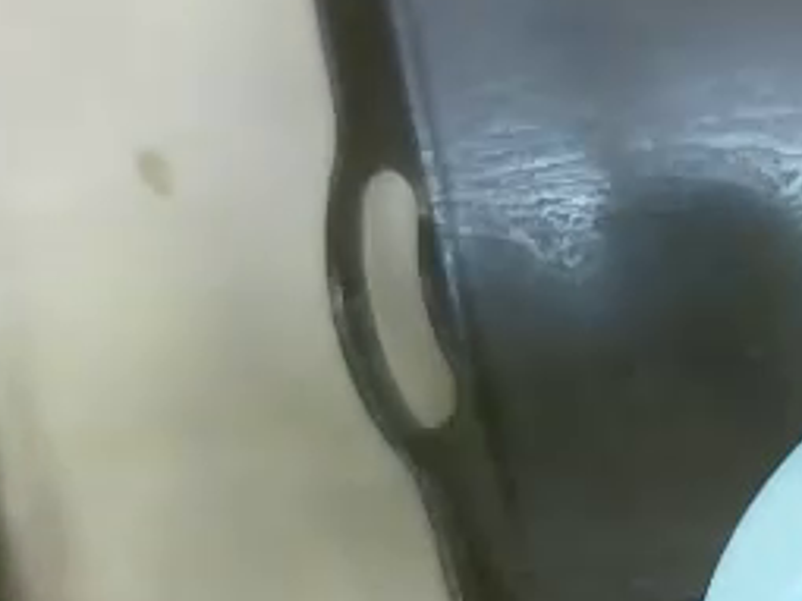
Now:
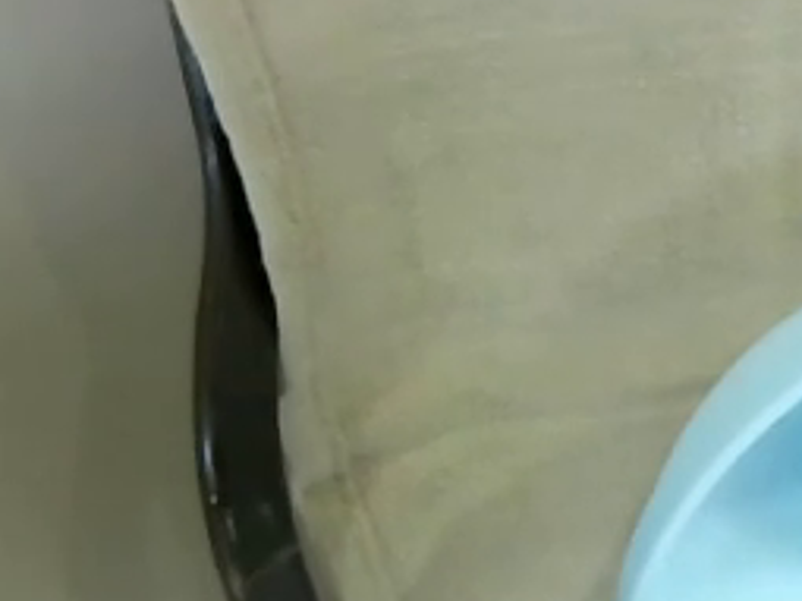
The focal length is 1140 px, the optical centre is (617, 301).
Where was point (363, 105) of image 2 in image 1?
[325, 95]
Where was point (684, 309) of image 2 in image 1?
[485, 193]
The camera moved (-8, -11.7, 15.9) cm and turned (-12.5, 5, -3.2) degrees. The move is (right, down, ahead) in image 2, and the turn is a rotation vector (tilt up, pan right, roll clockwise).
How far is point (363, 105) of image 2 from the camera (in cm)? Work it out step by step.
Match in image 1: (325, 95)
Lens distortion: too large to triangulate
Depth: about 16.1 cm
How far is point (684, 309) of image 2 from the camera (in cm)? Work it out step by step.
Match in image 1: (485, 193)
Lens distortion: small
With the camera's turn undone = (485, 193) rotated by (12.5, -5, 3.2) degrees = (388, -82)
Disparity in y = -82 - 309 = -391 px
Pixels from centre = -82 - 301 = -383 px
Depth = (focal length * move down - pixels from centre * move ahead) / disparity = (1140 * (-11.7) - (-383) * 15.9) / (-391) = (-13338 - (-6089.7)) / (-391) = -7248.3 / (-391) = 18.5 cm
